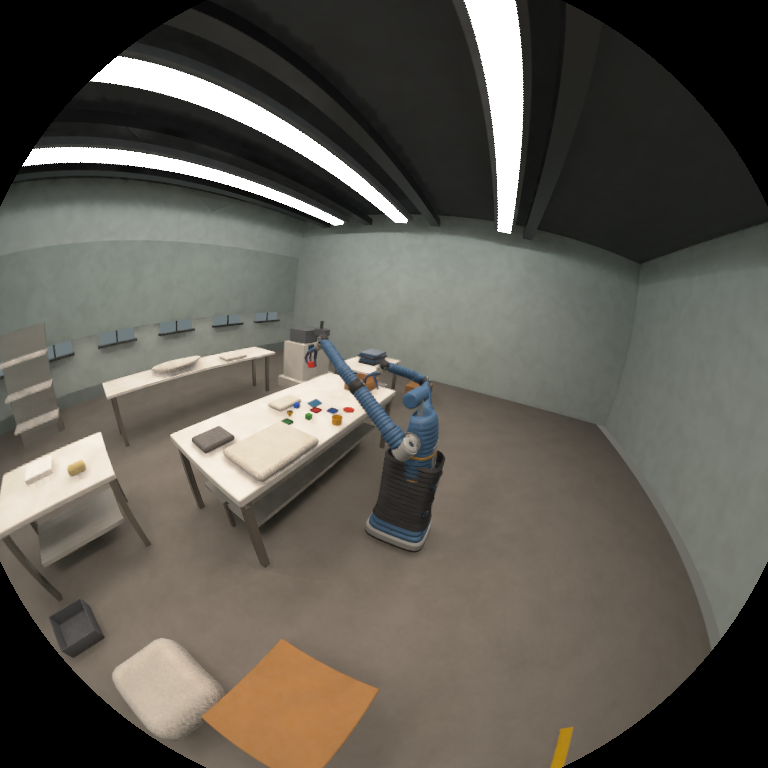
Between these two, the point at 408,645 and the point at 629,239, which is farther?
the point at 629,239

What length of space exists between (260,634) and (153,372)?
3.660 meters

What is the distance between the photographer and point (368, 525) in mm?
2001

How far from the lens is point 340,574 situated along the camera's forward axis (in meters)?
1.591

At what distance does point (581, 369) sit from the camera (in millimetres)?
5195

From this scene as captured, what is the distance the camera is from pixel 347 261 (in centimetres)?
714.2

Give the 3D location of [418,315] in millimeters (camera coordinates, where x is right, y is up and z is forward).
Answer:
(937, 1860, 6710)

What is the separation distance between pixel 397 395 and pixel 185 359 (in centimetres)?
419.2

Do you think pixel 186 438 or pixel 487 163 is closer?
pixel 186 438

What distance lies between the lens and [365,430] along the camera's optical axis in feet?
10.581

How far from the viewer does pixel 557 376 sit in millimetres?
5528

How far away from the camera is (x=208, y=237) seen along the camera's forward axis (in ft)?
15.050

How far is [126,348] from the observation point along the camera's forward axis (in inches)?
137.20

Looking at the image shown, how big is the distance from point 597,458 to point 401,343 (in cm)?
570.1

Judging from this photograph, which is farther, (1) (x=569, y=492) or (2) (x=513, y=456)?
(2) (x=513, y=456)

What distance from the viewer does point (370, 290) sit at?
7.088 meters

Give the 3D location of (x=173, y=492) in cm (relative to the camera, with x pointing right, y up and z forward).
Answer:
(-221.9, -114.4, 186.5)

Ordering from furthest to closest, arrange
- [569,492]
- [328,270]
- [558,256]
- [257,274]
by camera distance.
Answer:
[328,270]
[257,274]
[558,256]
[569,492]

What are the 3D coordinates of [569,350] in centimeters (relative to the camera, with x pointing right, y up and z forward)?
(470.7, 85.0, 524.3)

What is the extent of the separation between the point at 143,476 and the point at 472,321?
715.2 cm

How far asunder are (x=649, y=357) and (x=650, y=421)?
1.483 meters

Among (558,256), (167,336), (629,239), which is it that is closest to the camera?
(629,239)

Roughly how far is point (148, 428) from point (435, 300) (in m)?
6.858
